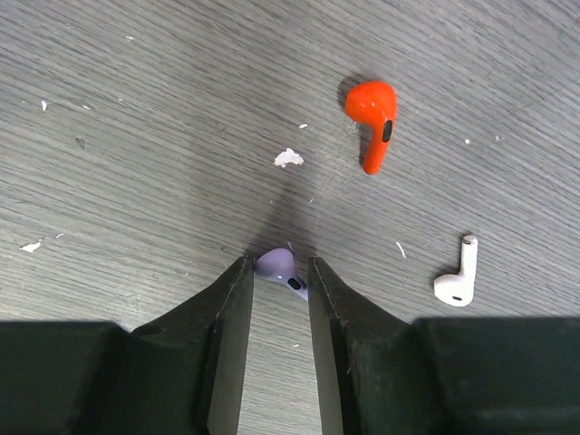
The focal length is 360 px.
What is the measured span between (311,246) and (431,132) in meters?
0.064

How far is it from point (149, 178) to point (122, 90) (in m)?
0.031

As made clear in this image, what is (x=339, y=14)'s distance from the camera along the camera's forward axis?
0.110 meters

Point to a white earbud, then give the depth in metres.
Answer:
(456, 282), 0.155 metres

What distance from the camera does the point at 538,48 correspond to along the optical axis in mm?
119

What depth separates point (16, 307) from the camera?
5.99 inches

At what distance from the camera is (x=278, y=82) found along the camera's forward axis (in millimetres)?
118

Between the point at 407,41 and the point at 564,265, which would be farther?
the point at 564,265

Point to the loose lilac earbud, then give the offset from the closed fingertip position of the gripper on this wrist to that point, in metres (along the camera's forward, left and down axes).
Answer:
(274, 265), offset (-0.002, 0.002, 0.001)

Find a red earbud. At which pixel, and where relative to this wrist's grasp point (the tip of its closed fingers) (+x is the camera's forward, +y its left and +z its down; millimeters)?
[372,118], offset (-35, -31, -51)

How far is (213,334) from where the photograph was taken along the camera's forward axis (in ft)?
0.238

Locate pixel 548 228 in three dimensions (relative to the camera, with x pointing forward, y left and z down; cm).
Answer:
(15.5, -11.6, 0.3)

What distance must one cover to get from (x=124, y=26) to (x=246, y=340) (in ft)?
0.352

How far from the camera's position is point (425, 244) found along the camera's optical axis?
0.505ft

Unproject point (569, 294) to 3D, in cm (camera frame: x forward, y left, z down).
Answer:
(17.6, -14.2, 3.6)

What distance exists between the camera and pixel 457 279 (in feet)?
0.508

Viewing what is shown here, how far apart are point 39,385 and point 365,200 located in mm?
125

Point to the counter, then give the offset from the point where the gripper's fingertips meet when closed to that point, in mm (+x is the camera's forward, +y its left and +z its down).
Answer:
(136,136), offset (-27, 49, -47)

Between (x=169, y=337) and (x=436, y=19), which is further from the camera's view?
(x=436, y=19)

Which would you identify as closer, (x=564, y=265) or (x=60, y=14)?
(x=60, y=14)

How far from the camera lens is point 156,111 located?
0.390ft
